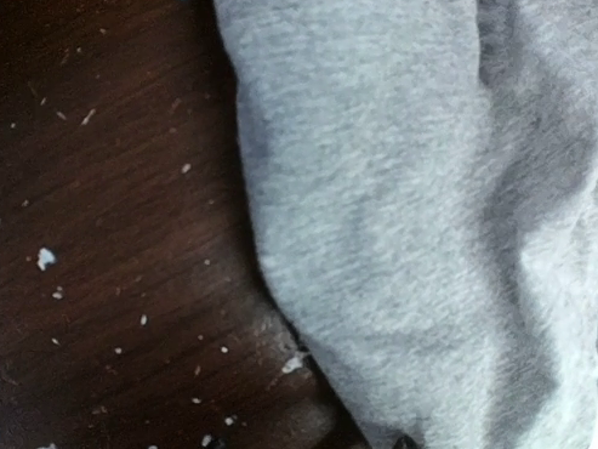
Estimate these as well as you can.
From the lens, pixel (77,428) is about 8.2 cm away.
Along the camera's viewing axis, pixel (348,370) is 8.5 cm out.
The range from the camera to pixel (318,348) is 8.7 cm.
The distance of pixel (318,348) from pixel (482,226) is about 5.0 cm.
